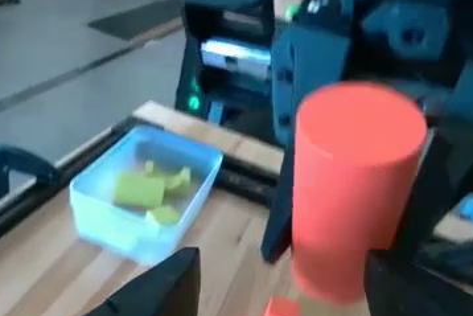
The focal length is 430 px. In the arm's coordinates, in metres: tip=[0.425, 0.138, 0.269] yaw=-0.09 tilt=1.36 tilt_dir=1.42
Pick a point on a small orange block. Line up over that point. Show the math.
Small orange block: pixel (282, 310)
Where the gripper would land: (290, 270)
Gap right in the image ≈ 0.082 m
Gap up in the image ≈ 0.223 m (measured in the arm's xy plane; from this camera angle, the point appears below the landing spot)
Image right, in the arm's axes = (cos(yaw), sin(yaw)) = (cos(-0.09), sin(-0.09)) = (0.996, -0.090)
Image up, in the arm's axes = (-sin(yaw), cos(yaw)) = (0.090, 0.996)
Move = gap right * image right + gap up * image up = 0.082 * (0.996, -0.090) + 0.223 * (0.090, 0.996) = (0.102, 0.215) m
Goal = tip + move = (0.425, 0.138) + (0.102, 0.215) = (0.527, 0.353) m
Distance to move = sqrt(0.102^2 + 0.215^2) = 0.238 m
Lined up before moving (within 0.02 m)? 0.238 >= 0.02, so no
